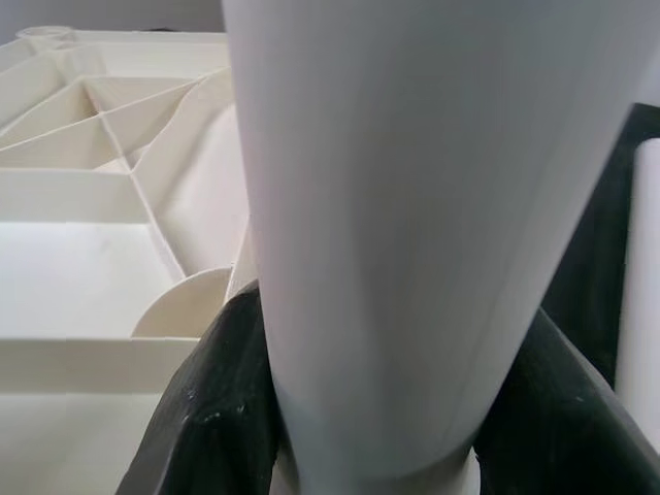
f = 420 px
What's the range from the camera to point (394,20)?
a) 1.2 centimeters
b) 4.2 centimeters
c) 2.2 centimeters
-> b) 4.2 centimeters
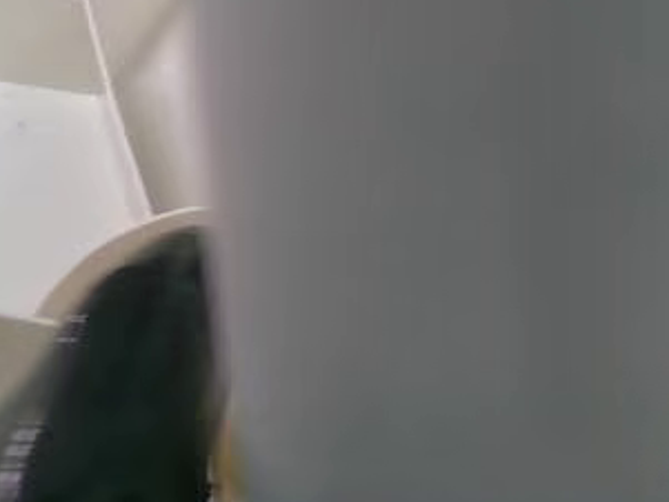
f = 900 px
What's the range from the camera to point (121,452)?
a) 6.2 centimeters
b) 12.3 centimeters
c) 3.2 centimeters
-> a) 6.2 centimeters
